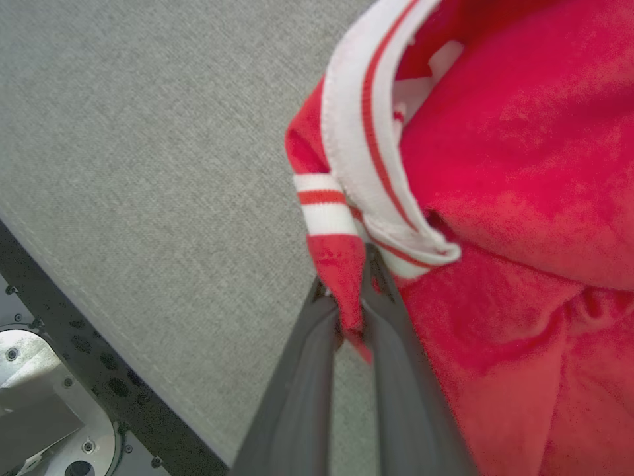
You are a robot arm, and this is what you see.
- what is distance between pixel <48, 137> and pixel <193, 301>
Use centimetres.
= 9.3
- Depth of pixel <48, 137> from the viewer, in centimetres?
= 14.1
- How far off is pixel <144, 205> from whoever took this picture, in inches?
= 5.3
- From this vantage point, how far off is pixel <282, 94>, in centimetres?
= 13.1
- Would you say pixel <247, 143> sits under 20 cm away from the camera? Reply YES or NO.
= YES
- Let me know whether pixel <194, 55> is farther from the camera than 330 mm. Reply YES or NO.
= NO
